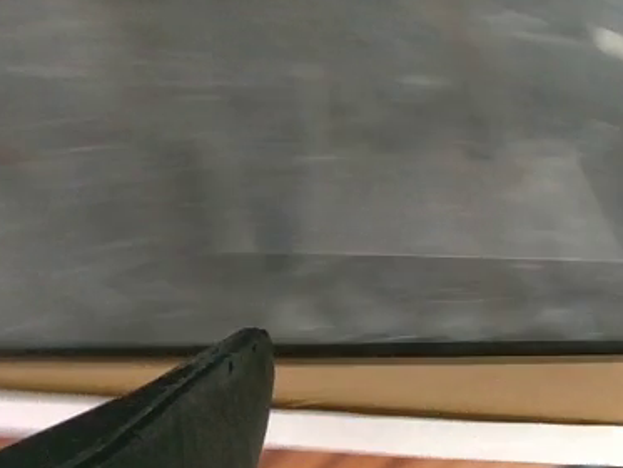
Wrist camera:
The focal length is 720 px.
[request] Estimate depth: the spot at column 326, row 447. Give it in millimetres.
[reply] Roughly 186 mm from the viewpoint.
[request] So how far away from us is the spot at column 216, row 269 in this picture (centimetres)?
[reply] Looks like 16 cm.
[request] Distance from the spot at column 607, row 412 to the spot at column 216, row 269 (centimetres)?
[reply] Best guess: 10 cm.
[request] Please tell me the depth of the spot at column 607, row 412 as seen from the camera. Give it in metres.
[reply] 0.17 m, roughly.
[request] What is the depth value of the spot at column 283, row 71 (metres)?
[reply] It's about 0.13 m away.
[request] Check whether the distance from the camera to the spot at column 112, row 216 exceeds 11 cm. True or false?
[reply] true
